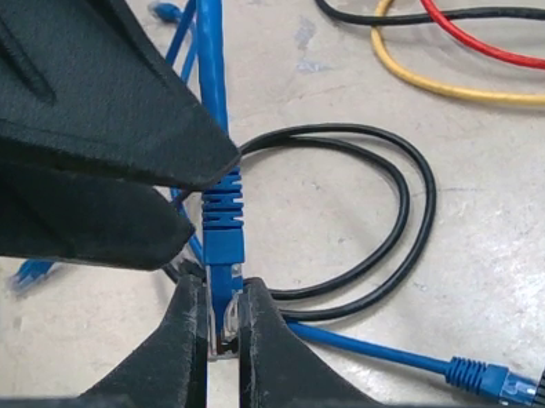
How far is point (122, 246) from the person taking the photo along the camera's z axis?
0.14 metres

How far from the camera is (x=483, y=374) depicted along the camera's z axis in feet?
0.79

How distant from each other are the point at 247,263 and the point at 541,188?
15.4 centimetres

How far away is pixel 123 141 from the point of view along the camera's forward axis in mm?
107

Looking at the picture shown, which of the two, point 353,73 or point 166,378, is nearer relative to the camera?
point 166,378

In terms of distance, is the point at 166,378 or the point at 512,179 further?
the point at 512,179

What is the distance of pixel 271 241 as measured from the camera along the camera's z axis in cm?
33.3

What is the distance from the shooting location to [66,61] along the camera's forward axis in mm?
107

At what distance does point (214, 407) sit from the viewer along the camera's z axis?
8.2 cm

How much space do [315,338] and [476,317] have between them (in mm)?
73

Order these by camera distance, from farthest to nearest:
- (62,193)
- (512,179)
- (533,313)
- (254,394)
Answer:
(512,179) > (533,313) > (62,193) > (254,394)

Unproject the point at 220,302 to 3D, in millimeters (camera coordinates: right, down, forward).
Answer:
(-12, 21, 129)

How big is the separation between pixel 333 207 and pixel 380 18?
148 millimetres

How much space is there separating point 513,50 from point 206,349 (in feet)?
1.08

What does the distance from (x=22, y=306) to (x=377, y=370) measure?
0.22m

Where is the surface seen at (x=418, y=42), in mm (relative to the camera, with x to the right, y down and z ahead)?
(95, -105, 402)

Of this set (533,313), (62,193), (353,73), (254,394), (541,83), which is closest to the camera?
(254,394)

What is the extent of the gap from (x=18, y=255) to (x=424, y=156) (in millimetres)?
254

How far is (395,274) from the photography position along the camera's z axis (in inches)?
11.55

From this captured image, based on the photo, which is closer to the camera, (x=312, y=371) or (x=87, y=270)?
(x=312, y=371)

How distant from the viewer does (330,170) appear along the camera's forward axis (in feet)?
1.16

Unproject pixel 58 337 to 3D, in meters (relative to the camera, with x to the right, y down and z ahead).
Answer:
(-0.123, 0.077, 0.335)

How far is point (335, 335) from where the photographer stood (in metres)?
0.28
